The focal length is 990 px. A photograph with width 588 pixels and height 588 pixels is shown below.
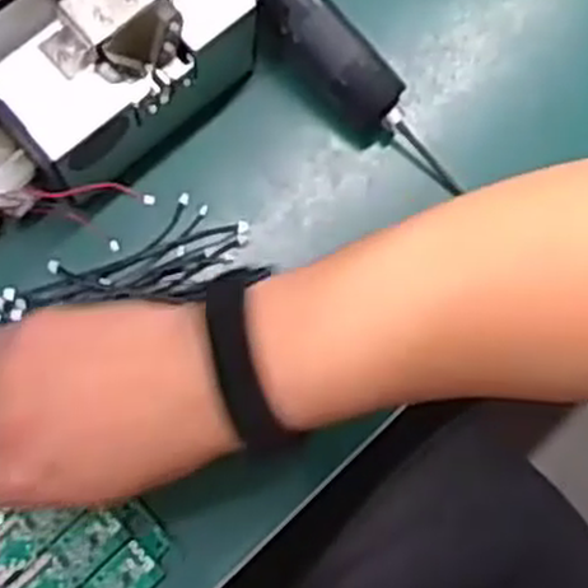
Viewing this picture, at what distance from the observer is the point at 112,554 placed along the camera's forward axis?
483 mm

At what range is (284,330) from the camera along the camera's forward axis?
1.215 ft

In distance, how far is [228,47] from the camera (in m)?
0.48

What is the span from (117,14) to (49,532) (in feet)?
0.81

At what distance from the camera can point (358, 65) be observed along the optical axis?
505 millimetres

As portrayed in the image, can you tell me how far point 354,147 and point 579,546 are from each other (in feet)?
0.86

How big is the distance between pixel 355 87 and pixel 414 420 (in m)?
0.22

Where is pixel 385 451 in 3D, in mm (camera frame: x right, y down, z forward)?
(56, 97, 623)

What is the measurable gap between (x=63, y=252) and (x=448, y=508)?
277 millimetres

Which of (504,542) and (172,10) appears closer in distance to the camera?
(172,10)

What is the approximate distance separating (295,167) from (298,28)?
0.07 m

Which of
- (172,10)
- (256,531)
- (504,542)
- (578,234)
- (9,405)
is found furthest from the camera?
(504,542)

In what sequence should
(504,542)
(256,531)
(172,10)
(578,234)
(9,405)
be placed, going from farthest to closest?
(504,542), (256,531), (172,10), (9,405), (578,234)

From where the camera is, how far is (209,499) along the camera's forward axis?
49.4 cm

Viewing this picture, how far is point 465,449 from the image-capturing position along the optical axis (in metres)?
0.61

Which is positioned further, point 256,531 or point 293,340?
point 256,531

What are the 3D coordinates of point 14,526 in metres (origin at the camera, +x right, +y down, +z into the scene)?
(-0.134, 0.111, 0.480)

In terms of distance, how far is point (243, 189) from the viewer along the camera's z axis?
1.740ft

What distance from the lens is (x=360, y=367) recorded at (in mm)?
366

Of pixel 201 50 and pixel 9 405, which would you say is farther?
pixel 201 50

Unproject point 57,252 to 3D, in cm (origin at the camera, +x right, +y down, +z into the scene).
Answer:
(-12.3, -2.2, 51.5)

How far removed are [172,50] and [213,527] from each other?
231mm

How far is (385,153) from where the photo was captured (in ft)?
1.77
